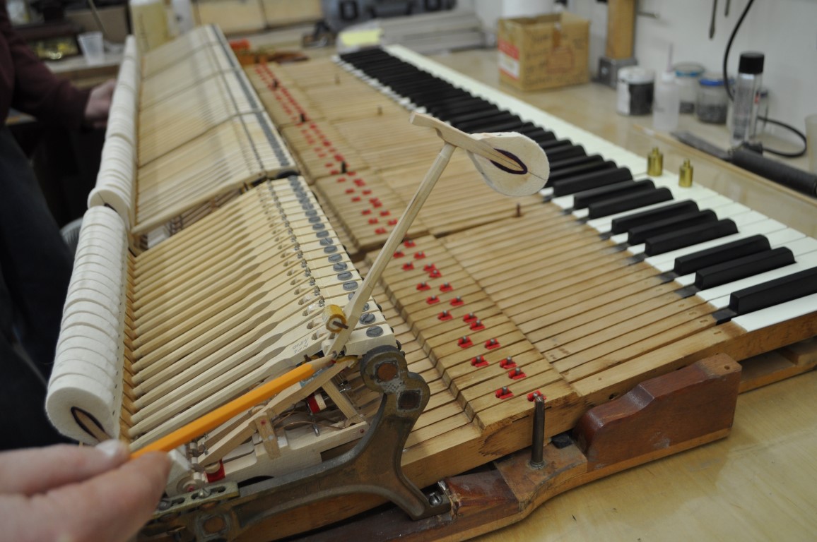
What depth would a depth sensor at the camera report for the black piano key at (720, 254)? About 83.8 centimeters.
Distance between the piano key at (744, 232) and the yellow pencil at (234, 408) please Straight line: 50.6 centimeters.
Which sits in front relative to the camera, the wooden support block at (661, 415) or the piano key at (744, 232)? The wooden support block is in front.
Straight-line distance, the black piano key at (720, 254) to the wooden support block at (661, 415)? Roughly 19.7 centimeters in a straight line.
